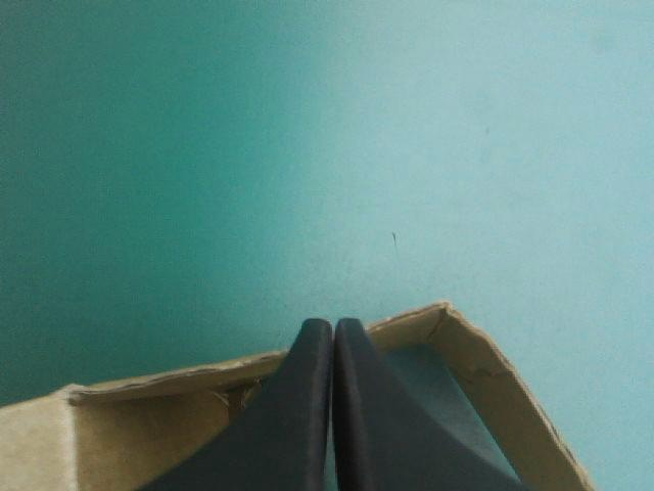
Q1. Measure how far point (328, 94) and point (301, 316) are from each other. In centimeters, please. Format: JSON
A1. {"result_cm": 14.8}

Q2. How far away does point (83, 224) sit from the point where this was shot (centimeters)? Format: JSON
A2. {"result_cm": 34.4}

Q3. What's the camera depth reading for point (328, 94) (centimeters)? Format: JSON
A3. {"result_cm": 34.0}

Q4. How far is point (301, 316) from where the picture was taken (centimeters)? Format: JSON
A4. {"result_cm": 31.4}

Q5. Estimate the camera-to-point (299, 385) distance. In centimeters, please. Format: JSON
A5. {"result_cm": 8.7}

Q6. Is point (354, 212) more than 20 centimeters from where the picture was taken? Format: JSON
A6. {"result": true}

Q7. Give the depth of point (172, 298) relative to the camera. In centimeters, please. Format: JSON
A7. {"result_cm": 32.7}

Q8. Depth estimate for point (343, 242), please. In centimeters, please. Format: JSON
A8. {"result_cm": 32.0}

